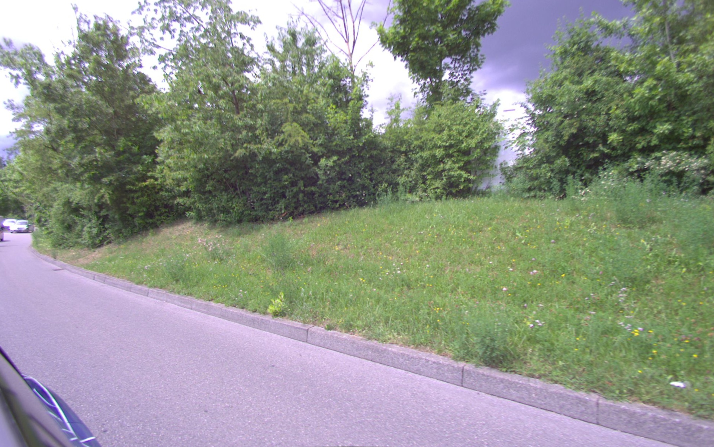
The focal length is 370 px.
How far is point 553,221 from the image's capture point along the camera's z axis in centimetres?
656

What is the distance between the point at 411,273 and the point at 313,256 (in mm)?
2381

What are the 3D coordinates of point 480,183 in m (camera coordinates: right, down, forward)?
(3.62, -1.04, 10.39)

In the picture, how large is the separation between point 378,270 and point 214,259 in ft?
15.4

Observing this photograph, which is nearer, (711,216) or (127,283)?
(711,216)

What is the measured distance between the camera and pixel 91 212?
15919 mm

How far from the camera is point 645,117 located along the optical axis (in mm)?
7107

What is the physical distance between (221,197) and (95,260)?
5714 millimetres

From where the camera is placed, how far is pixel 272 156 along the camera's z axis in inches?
395

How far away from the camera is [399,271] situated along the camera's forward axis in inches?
221

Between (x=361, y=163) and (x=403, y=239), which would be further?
(x=361, y=163)

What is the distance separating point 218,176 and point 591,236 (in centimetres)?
980

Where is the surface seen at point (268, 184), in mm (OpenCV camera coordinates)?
(-2399, -1054, 10758)

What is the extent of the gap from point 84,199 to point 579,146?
1771 centimetres

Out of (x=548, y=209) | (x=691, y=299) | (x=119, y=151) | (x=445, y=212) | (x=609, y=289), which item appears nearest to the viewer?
(x=691, y=299)

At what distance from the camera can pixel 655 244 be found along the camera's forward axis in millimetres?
4426

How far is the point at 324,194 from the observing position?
422 inches

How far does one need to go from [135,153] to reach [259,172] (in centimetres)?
729

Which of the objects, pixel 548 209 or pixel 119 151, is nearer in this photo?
pixel 548 209

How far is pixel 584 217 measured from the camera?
642 cm

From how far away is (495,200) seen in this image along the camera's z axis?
9.20 m

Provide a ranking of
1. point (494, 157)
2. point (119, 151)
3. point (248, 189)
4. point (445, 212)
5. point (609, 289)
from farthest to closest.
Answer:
point (119, 151)
point (248, 189)
point (494, 157)
point (445, 212)
point (609, 289)

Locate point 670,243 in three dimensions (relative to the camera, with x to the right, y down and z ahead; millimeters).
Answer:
(4025, 264, 4678)
